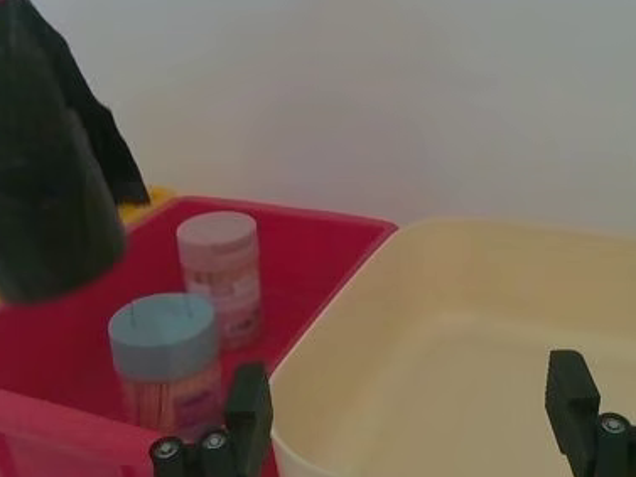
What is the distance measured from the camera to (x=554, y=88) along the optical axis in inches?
16.36

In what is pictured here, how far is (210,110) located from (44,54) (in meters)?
0.367

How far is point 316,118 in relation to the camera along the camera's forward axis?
508mm

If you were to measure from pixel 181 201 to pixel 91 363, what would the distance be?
0.133m

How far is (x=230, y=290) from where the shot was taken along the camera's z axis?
1.362ft

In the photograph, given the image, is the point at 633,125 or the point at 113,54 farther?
the point at 113,54

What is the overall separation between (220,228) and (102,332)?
0.106 meters

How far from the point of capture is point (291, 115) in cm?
51.8

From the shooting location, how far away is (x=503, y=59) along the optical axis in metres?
0.420

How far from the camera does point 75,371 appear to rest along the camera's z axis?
0.423 m

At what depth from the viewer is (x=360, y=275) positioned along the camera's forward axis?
373 millimetres

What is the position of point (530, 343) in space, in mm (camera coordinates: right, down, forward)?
(139, 68, 424)

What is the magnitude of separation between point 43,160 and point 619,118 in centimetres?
34.8

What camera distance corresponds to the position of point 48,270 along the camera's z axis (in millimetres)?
203

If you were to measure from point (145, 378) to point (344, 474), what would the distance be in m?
0.112

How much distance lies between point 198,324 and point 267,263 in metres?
0.164

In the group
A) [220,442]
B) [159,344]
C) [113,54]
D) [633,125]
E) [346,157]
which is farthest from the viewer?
[113,54]

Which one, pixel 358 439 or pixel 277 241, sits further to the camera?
pixel 277 241

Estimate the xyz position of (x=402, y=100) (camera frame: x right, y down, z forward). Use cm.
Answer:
(6.0, -9.8, 46.8)

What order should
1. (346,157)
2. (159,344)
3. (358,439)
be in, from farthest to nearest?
(346,157)
(358,439)
(159,344)

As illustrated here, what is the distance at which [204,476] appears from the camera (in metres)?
0.143

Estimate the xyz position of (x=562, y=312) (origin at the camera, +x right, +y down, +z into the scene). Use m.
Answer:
(0.159, 0.048, 0.420)
